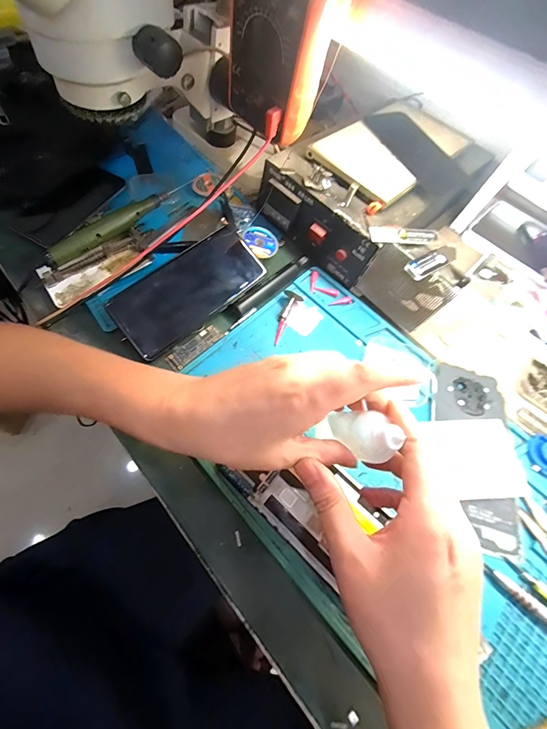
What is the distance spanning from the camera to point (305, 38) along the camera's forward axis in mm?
216

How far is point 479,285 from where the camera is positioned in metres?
0.452

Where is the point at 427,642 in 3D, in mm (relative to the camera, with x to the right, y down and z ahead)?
(71, 129, 205)

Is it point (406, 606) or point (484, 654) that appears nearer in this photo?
point (406, 606)

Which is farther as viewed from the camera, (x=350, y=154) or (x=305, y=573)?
(x=350, y=154)

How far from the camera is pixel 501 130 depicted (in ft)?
1.614

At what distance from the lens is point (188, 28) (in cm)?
32.5

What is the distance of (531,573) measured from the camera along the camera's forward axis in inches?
13.43

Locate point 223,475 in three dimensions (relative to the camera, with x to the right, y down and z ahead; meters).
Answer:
(-0.046, 0.089, 0.311)

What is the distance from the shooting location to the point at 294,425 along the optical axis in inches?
8.78

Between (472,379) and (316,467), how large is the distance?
232 mm

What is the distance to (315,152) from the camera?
361 millimetres

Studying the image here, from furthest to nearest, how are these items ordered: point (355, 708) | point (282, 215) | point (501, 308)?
1. point (501, 308)
2. point (282, 215)
3. point (355, 708)

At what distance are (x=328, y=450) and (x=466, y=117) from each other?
1.766 feet

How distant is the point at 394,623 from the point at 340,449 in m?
0.090

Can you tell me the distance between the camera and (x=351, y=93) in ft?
1.412

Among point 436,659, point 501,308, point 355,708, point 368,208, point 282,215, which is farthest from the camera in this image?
point 501,308

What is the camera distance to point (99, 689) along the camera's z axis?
15.06 inches

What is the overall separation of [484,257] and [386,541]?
0.405 metres

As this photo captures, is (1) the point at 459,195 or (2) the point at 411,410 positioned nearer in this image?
(2) the point at 411,410

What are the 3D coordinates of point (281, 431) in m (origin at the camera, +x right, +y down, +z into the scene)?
(0.002, 0.037, 0.223)

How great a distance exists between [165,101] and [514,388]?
631mm

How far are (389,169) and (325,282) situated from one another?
0.140 metres
